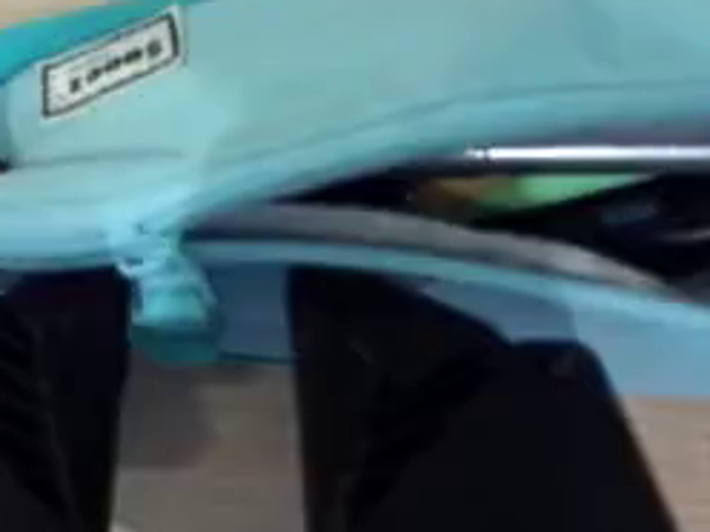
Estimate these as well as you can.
From where the picture was taken, the spot at pixel column 176, row 67 is about 21.0 centimeters away.
The 3D distance between the spot at pixel column 522, row 38 and the spot at pixel column 7, row 101 comes to 10.9 centimeters.
The camera depth at the spot at pixel column 522, row 38 is 18.3 centimeters.
